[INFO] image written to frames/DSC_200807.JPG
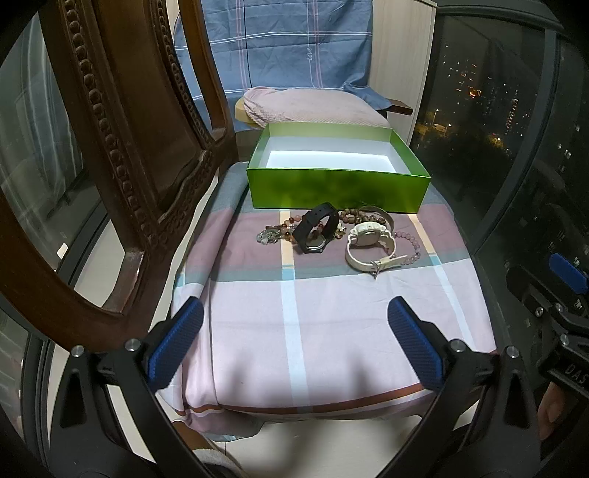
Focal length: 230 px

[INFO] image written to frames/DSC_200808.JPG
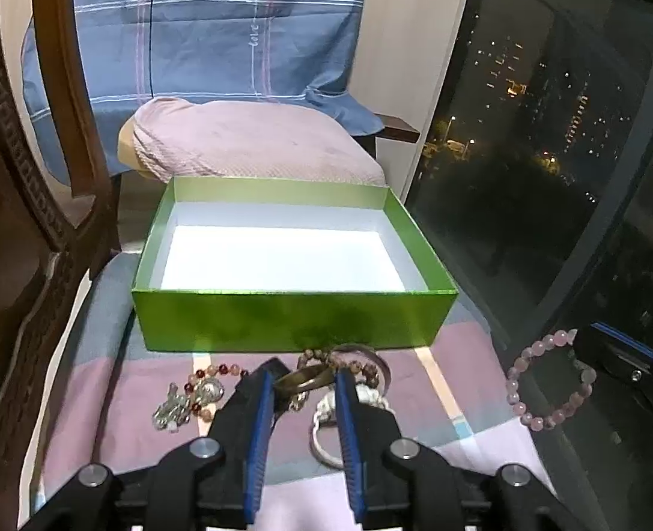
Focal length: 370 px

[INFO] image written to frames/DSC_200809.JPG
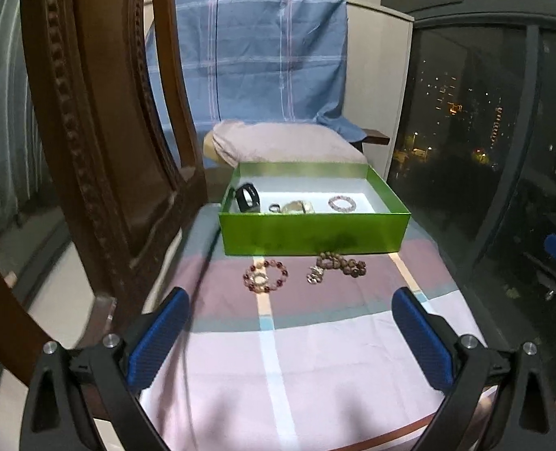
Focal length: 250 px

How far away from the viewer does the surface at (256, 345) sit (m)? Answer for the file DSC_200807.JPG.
From the lens, the surface at (256, 345) is about 0.205 meters away.

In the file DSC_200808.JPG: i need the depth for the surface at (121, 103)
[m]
The distance from the camera to the surface at (121, 103) is 0.721 meters.

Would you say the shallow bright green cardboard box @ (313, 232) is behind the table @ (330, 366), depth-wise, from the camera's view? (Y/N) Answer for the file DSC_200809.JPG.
Y

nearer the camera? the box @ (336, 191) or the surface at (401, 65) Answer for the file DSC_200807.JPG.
Checking the box @ (336, 191) against the surface at (401, 65), the one with less depth is the box @ (336, 191).

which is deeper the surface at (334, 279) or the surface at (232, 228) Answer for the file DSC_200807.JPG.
For the surface at (334, 279) versus the surface at (232, 228), the deeper object is the surface at (232, 228).

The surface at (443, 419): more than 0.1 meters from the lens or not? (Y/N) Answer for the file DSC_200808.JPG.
Y

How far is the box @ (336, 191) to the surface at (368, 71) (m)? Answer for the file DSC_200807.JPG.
The actual distance between the box @ (336, 191) and the surface at (368, 71) is close to 0.952 meters.

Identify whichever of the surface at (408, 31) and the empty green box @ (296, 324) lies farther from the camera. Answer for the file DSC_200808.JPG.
Comparing how far the surface at (408, 31) and the empty green box @ (296, 324) are from the camera, the farther is the surface at (408, 31).

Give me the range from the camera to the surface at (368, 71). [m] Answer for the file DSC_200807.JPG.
The surface at (368, 71) lies at roughly 0.853 meters from the camera.

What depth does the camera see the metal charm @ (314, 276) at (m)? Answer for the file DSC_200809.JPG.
From the look of it, the metal charm @ (314, 276) is 0.318 meters from the camera.

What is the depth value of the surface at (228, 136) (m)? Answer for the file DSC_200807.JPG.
The camera depth at the surface at (228, 136) is 0.359 meters.

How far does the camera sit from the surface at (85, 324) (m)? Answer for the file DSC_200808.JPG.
The surface at (85, 324) sits 0.259 meters from the camera.

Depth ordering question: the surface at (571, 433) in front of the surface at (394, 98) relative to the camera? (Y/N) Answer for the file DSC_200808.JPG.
Y

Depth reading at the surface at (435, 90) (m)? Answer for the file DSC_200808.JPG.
The camera depth at the surface at (435, 90) is 1.132 meters.

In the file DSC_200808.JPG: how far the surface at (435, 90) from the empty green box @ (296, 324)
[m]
Between the surface at (435, 90) and the empty green box @ (296, 324), the distance is 1.135 meters.

